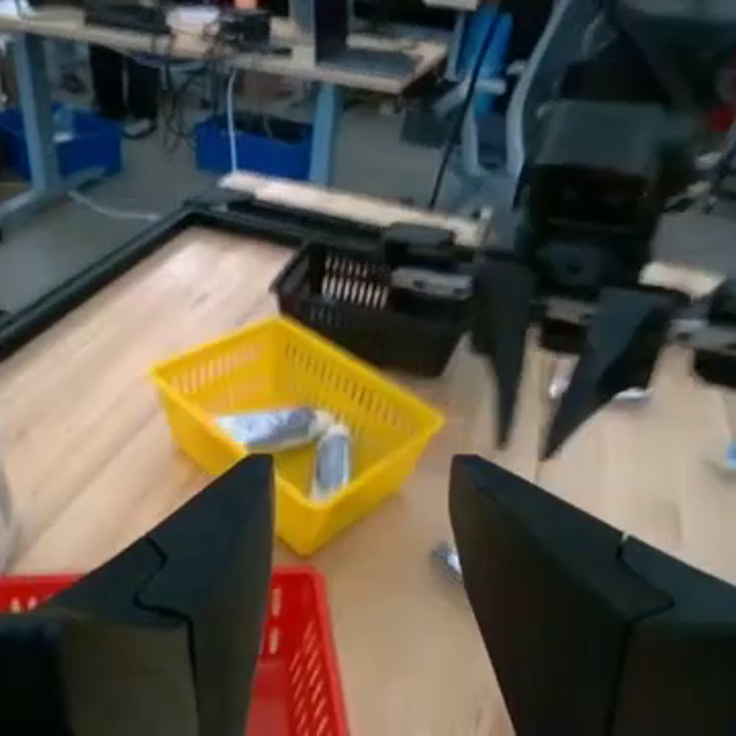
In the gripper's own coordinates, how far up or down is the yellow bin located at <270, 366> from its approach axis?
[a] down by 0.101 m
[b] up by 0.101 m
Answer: a
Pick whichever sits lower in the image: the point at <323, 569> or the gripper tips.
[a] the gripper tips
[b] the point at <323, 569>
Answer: b
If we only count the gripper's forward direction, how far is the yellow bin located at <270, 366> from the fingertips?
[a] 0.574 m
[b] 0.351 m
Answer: b
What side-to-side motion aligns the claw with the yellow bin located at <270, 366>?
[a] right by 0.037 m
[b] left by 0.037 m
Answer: b
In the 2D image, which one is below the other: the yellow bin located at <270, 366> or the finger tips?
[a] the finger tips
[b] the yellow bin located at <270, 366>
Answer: a
